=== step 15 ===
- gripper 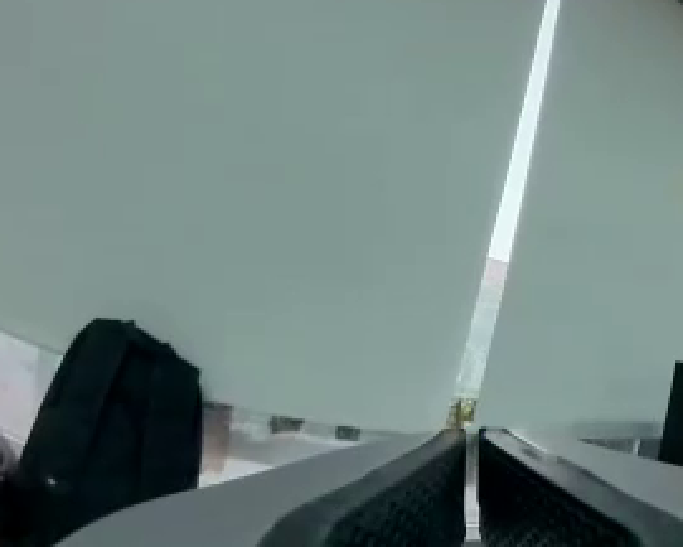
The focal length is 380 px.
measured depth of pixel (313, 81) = 800 mm.
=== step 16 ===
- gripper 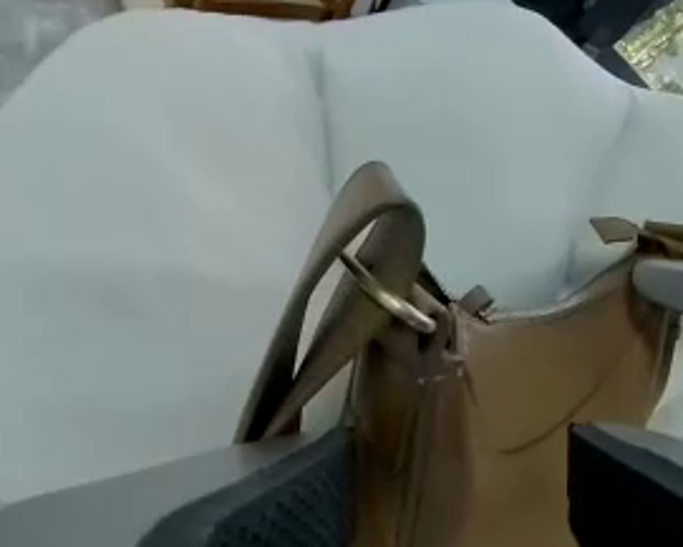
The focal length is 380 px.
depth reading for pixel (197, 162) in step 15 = 779 mm.
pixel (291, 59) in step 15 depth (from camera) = 796 mm.
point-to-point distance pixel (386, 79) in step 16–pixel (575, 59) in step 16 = 158 mm.
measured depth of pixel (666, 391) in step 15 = 860 mm.
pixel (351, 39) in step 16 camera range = 206 mm.
